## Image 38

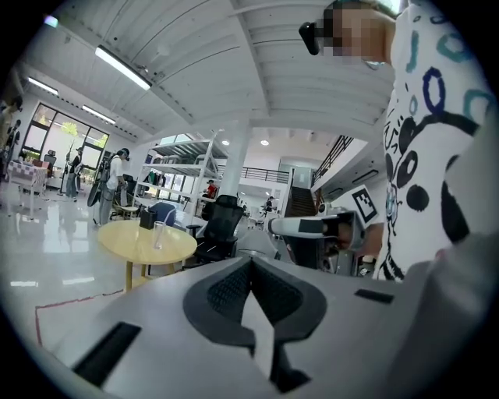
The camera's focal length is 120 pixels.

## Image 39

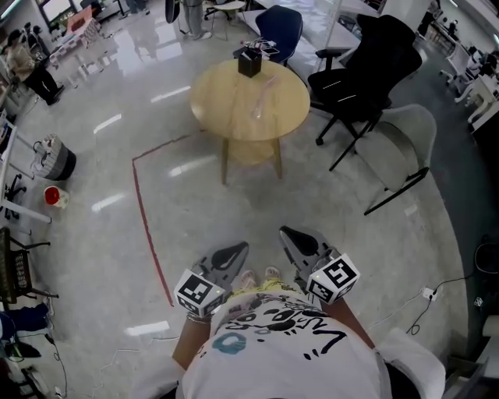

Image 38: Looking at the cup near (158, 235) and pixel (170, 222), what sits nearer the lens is the cup near (158, 235).
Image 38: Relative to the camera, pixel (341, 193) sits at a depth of 453 cm.
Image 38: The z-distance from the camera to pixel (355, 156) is 210 cm.
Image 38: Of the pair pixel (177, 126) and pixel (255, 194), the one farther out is pixel (255, 194).
